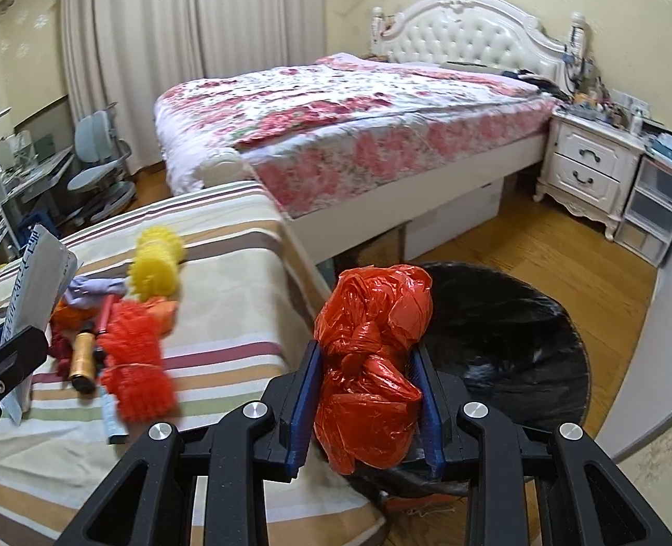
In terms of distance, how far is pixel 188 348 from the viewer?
0.23 m

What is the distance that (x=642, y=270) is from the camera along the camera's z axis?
1022 mm

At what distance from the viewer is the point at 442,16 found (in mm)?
1702

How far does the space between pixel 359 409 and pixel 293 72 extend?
2.31 metres

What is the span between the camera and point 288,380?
0.09 metres

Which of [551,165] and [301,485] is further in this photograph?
[551,165]

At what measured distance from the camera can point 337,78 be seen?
141.1cm

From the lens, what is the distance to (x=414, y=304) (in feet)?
0.35

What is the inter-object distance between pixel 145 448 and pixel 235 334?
17.7 cm

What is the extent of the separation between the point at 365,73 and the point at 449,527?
205.4 centimetres

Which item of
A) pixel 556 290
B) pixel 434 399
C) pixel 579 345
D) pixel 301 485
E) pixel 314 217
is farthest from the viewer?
pixel 556 290

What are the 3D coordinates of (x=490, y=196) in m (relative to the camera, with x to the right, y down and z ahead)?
(0.699, -0.354, 1.312)

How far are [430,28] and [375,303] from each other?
103.75 inches

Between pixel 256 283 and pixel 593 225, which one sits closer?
pixel 256 283

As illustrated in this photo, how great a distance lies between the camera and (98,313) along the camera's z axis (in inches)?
10.27

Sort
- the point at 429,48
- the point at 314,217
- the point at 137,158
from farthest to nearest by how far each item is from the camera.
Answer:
the point at 137,158
the point at 429,48
the point at 314,217

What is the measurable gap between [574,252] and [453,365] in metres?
1.24

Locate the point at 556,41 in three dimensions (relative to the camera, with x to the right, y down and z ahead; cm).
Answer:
(126.8, -139.8, 118.4)

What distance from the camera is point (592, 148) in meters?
1.10

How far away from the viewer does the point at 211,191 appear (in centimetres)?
45.1

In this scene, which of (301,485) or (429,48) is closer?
(301,485)

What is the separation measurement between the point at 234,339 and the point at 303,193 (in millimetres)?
569

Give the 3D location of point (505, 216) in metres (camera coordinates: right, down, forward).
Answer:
(0.846, -0.288, 1.436)
